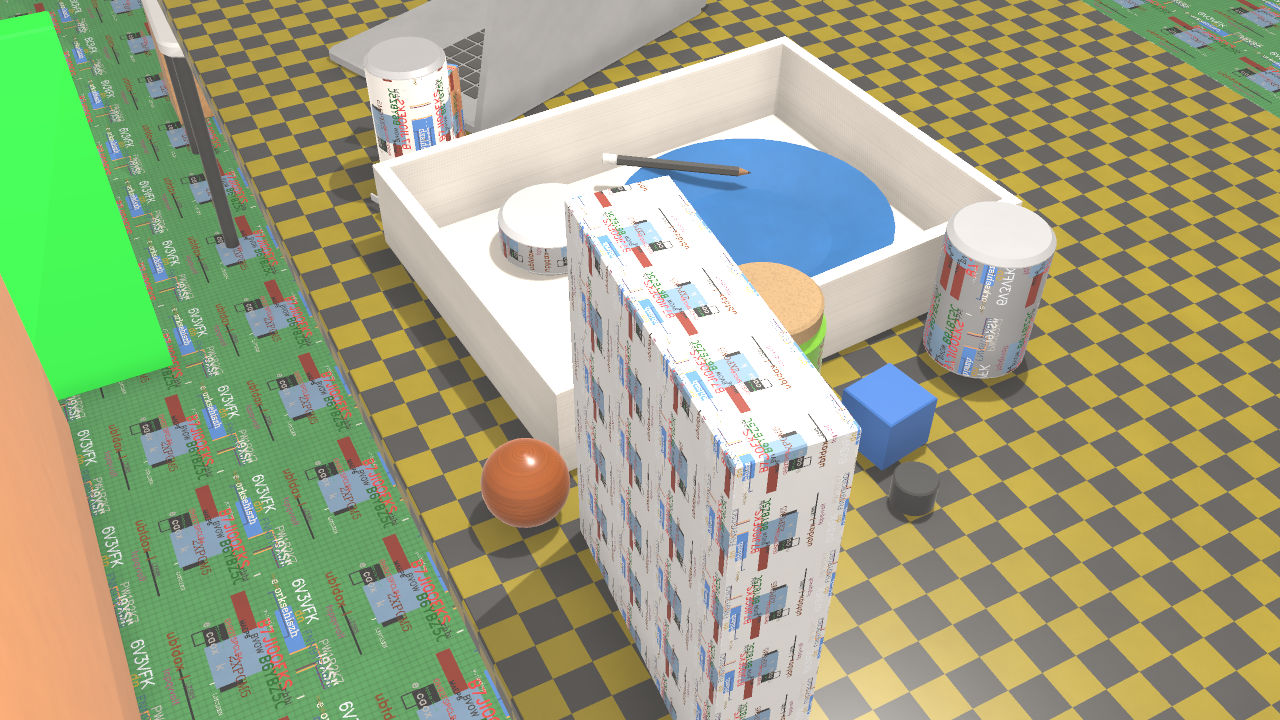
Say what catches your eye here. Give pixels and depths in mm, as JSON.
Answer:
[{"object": "can", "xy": [537, 228], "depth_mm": 954}, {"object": "cylinder", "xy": [914, 488], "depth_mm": 779}]

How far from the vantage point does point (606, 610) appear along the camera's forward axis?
29.00 inches

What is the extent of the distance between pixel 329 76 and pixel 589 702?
0.747 m

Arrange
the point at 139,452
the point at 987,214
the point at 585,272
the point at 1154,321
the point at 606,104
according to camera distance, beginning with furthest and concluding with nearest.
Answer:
1. the point at 139,452
2. the point at 606,104
3. the point at 1154,321
4. the point at 987,214
5. the point at 585,272

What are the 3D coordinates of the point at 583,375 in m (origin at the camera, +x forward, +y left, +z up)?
(0.665, 0.031, -0.008)

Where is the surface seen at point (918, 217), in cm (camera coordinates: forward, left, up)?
(101.8, -23.2, 11.9)

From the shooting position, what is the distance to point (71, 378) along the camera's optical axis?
2.147m

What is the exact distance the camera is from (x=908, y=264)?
34.96 inches

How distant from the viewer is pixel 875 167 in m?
1.044

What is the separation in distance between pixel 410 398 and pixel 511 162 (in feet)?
0.804

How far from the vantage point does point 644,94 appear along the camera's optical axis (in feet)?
3.428

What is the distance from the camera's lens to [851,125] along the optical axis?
1.052 metres

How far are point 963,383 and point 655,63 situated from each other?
1.671 ft

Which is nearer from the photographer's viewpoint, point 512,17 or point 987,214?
point 987,214

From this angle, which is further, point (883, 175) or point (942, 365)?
point (883, 175)

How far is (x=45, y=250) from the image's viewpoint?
197.8 centimetres

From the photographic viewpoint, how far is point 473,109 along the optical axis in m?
1.132

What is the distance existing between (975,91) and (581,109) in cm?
41.1
